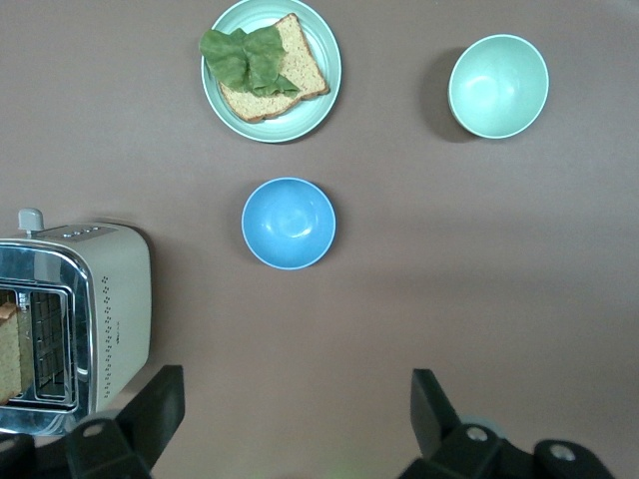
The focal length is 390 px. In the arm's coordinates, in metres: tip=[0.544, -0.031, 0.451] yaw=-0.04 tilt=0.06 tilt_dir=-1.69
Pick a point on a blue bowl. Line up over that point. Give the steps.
Blue bowl: at (287, 215)
Spot straight below the gripper: (317, 243)
Error right in the image: about -0.046 m
Error up in the image: about 0.042 m
Image right, in the arm's axes = (cos(yaw), sin(yaw)) = (cos(-0.04), sin(-0.04)) = (0.999, -0.040)
Image up, in the arm's axes = (-sin(yaw), cos(yaw)) = (0.040, 0.999)
Move = error right * image right + error up * image up = -0.046 * (0.999, -0.040) + 0.042 * (0.040, 0.999) = (-0.044, 0.044) m
Target = tip + move = (0.544, -0.031) + (-0.044, 0.044) = (0.500, 0.013) m
Length of the move = sqrt((-0.044)^2 + 0.044^2) = 0.062 m
Lined up before the move (within 0.02 m)? 0.062 >= 0.02, so no
